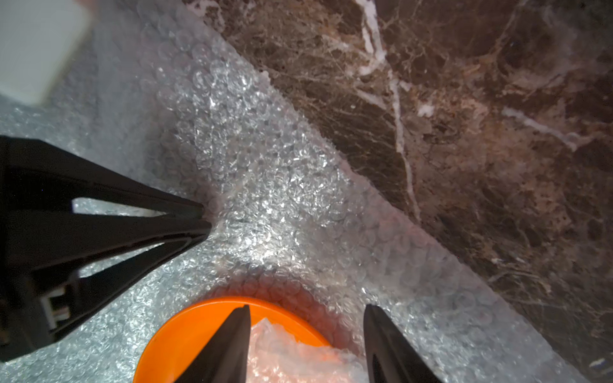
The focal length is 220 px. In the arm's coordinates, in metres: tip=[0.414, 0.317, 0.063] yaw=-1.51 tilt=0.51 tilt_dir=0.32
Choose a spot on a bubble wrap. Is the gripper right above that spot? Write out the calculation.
Bubble wrap: at (162, 107)
Spot straight below the gripper: (313, 283)
Offset right in the image ≈ -0.105 m
Offset up in the image ≈ 0.109 m
Image right, in the arm's axes = (cos(yaw), sin(yaw)) = (cos(-1.51), sin(-1.51)) = (0.061, -0.998)
Image up, in the arm's axes = (-sin(yaw), cos(yaw)) = (0.998, 0.061)
Move = offset right × image right + offset up × image up = -0.105 × (0.061, -0.998) + 0.109 × (0.998, 0.061) = (0.102, 0.111) m
Goal = tip + move = (0.414, 0.317) + (0.102, 0.111) = (0.516, 0.428) m
Distance to move = √(0.102² + 0.111²) = 0.151 m
Lined up (within 0.02 m)? 0.151 ≥ 0.02, so no
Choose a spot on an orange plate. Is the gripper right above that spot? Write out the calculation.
Orange plate: at (177, 342)
Spot straight below the gripper: (313, 283)
Offset right in the image ≈ -0.092 m
Offset up in the image ≈ -0.041 m
Image right, in the arm's axes = (cos(yaw), sin(yaw)) = (cos(-1.51), sin(-1.51)) = (0.061, -0.998)
Image up, in the arm's axes = (-sin(yaw), cos(yaw)) = (0.998, 0.061)
Move = offset right × image right + offset up × image up = -0.092 × (0.061, -0.998) + (-0.041) × (0.998, 0.061) = (-0.047, 0.089) m
Goal = tip + move = (0.414, 0.317) + (-0.047, 0.089) = (0.367, 0.406) m
Distance to move = √((-0.047)² + 0.089²) = 0.101 m
Lined up (within 0.02 m)? 0.101 ≥ 0.02, so no
